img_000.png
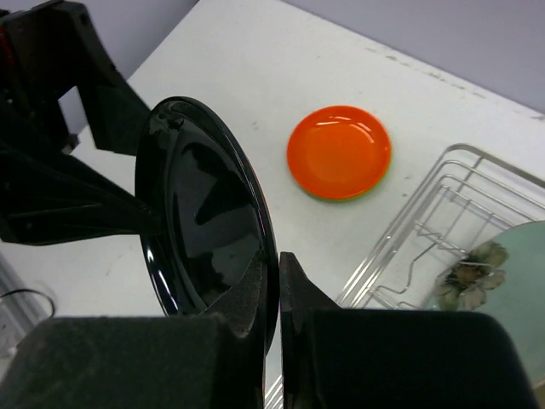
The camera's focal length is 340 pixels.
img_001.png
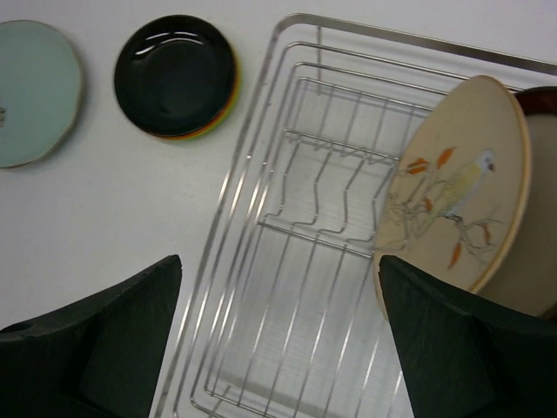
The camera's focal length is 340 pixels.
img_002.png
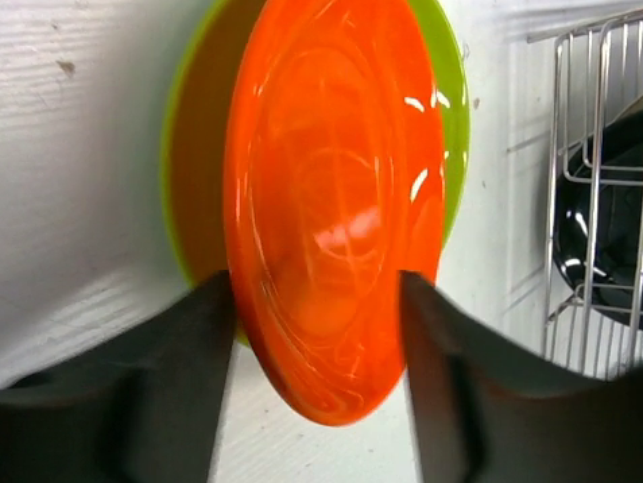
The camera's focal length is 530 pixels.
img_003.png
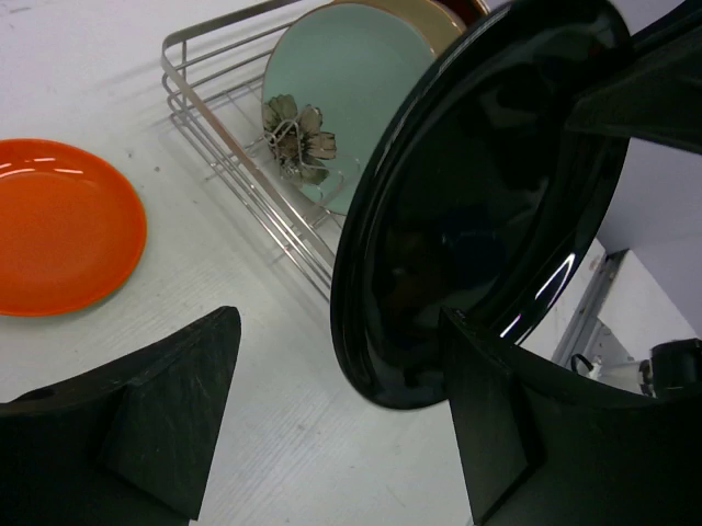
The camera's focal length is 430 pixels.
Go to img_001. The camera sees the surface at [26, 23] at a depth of 455 mm.
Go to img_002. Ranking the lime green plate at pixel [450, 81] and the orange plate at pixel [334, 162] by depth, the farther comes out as the lime green plate.
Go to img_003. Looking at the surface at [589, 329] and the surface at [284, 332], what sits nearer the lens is the surface at [284, 332].
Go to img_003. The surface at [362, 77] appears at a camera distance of 391 mm.
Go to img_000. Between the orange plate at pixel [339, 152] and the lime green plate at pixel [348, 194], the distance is 74 mm.
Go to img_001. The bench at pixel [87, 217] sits 429 mm from the camera.
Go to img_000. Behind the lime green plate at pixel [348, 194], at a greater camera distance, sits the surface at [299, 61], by 113 mm.
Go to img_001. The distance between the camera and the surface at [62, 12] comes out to 462 mm.
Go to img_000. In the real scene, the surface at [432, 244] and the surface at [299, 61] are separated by 372 mm, point to point.
